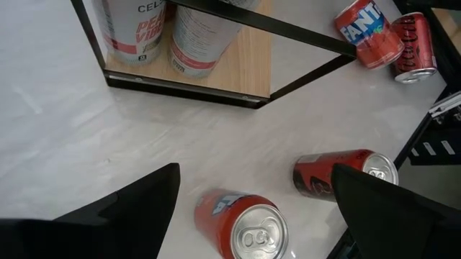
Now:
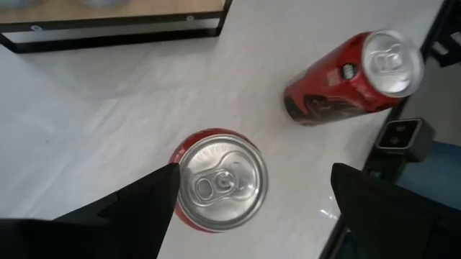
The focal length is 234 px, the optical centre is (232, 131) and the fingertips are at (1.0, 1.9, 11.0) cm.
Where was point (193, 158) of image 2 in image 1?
[246, 216]
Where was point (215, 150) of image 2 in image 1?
[259, 214]
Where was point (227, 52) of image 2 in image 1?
[259, 123]
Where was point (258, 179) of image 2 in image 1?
[280, 240]
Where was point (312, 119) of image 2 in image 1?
[311, 193]
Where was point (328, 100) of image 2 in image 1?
[330, 187]
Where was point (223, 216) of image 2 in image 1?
out of view
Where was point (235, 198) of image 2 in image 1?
[265, 250]
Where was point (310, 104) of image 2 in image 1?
[314, 184]
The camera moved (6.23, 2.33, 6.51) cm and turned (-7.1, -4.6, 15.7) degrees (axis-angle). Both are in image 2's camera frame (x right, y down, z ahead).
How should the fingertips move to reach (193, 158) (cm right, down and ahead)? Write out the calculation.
In image 1: (246, 216)
Lens distortion: small
Corrected for the turn = (246, 216) rotated by (7.1, 4.6, -15.7) degrees = (282, 176)
Parallax in x = 282 − 193 = 89 px
Pixels from centre = 282 − 232 = 50 px
Depth = (focal length × move right − pixels from centre × move ahead) ÷ parallax = (234 × 6.23 − 50 × 6.51) ÷ 89 = (1457.82 − 325.5) ÷ 89 = 1132.32 ÷ 89 = 12.7 cm
Right of the camera = (x − centre x) × depth ÷ focal length = (193 − 232) × 12.7 ÷ 234 = -2.1 cm
Down from the camera = (y − centre y) × depth ÷ focal length = (158 − 131) × 12.7 ÷ 234 = 1.5 cm
From the fingertips = (right, down, depth) − fingertips = (-2.1, 1.5, 12.7) − (1.0, 1.9, 11.0) = (-3.1, -0.4, 1.7) cm
Would closing now pinch that exact spot? no
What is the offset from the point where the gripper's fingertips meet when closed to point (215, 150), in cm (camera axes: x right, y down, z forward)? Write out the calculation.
In image 1: (259, 214)
Lens distortion: small
Corrected for the turn = (259, 214) rotated by (7.1, 4.6, -15.7) degrees = (294, 171)
Parallax in x = 294 − 215 = 79 px
Pixels from centre = 294 − 232 = 62 px
Depth = (focal length × move right − pixels from centre × move ahead) ÷ parallax = (234 × 6.23 − 62 × 6.51) ÷ 79 = (1457.82 − 403.62) ÷ 79 = 1054.2 ÷ 79 = 13.3 cm
Right of the camera = (x − centre x) × depth ÷ focal length = (215 − 232) × 13.3 ÷ 234 = -1.0 cm
Down from the camera = (y − centre y) × depth ÷ focal length = (150 − 131) × 13.3 ÷ 234 = 1.1 cm
From the fingertips = (right, down, depth) − fingertips = (-1.0, 1.1, 13.3) − (1.0, 1.9, 11.0) = (-2.0, -0.8, 2.3) cm
Would closing now pinch that exact spot? no
